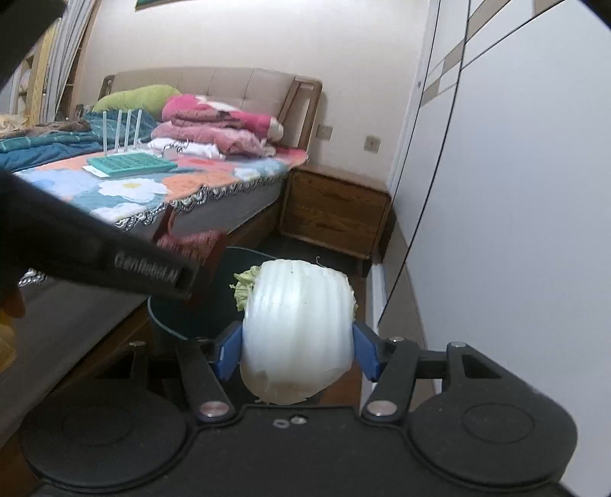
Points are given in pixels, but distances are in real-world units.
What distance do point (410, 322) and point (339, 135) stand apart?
1.15 meters

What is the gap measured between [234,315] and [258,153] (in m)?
0.79

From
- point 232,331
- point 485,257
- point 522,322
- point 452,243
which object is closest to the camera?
point 232,331

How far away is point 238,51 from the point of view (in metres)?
1.29

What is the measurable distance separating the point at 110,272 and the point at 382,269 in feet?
3.89

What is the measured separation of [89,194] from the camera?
0.41 m

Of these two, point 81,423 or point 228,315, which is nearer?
point 81,423

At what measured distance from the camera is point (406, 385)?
0.213ft

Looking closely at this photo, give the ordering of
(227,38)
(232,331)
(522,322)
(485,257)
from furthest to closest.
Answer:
(227,38) → (485,257) → (522,322) → (232,331)

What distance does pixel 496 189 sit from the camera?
0.34m

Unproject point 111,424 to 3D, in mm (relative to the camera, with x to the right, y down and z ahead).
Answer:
(-40, 35, 43)

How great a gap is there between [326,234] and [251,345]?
1.18 meters

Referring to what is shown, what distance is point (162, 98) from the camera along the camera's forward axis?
1.20 meters

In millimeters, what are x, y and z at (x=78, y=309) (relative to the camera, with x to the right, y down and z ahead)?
(-308, 70, 303)

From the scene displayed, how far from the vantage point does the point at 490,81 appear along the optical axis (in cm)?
36.1

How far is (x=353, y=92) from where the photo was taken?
1301 mm

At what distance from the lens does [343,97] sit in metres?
1.32

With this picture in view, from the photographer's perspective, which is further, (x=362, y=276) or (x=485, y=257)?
(x=362, y=276)

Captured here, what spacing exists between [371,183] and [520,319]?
112.0cm

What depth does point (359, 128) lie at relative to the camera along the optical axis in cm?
137.3

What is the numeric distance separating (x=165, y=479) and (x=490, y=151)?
0.52 meters

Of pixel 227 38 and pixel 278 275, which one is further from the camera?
pixel 227 38

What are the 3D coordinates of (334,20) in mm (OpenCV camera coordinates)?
(194, -1313, 1140)
